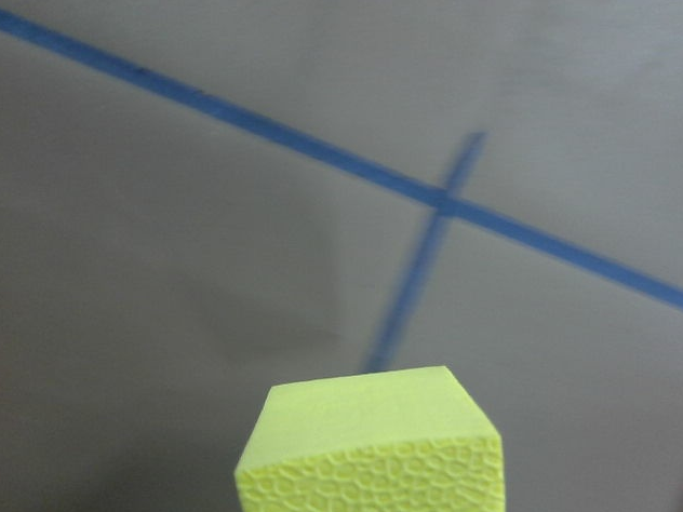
### What's the length of the vector from the spot at <248, 300> to the spot at <149, 408>?
a) 71 mm
b) 8 mm
c) 34 mm
d) 16 mm
a) 71 mm

### Where along the depth axis is the spot at <648, 483>, counting from the camera?
a) 270 mm
b) 145 mm
c) 42 mm
d) 78 mm
a) 270 mm

### What's the distance between the spot at <663, 443> and the spot at <469, 149>?
a) 404 mm
b) 191 mm
b) 191 mm

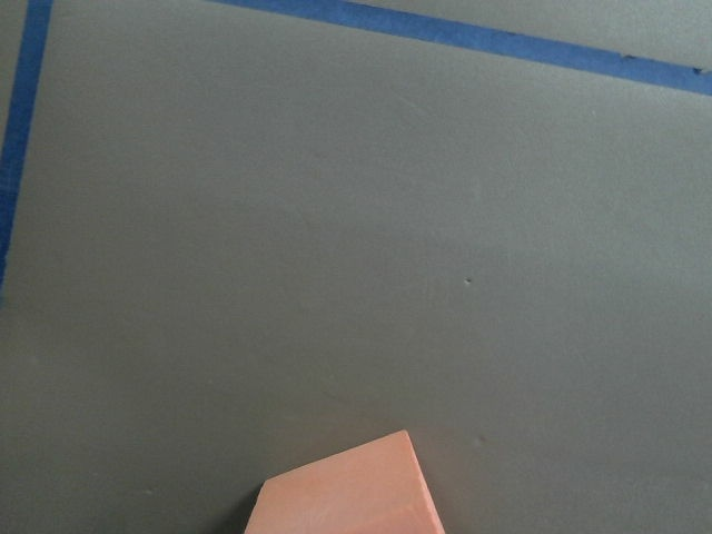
### What's the length of the vector from the spot at <422, 172> to the spot at <409, 134>?
a) 32 mm
b) 16 mm
c) 62 mm
b) 16 mm

### Where along the depth axis is the spot at <275, 278>, counting from the camera?
a) 136 mm
b) 493 mm
c) 321 mm
d) 208 mm
d) 208 mm

### What's the distance between the spot at <275, 278> and the spot at <457, 265>?
a) 74 mm
b) 10 mm
c) 20 mm
d) 38 mm
a) 74 mm

